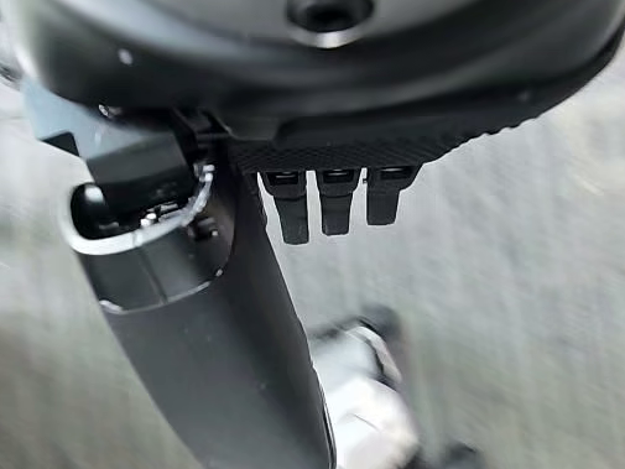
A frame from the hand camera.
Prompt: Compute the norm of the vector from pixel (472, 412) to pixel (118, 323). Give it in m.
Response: 0.636 metres

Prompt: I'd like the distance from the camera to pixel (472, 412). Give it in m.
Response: 0.573 metres

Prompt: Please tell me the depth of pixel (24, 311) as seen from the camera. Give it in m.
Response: 0.663 metres

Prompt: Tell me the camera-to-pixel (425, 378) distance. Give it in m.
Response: 0.580 metres

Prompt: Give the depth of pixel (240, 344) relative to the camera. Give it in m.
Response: 0.068 metres

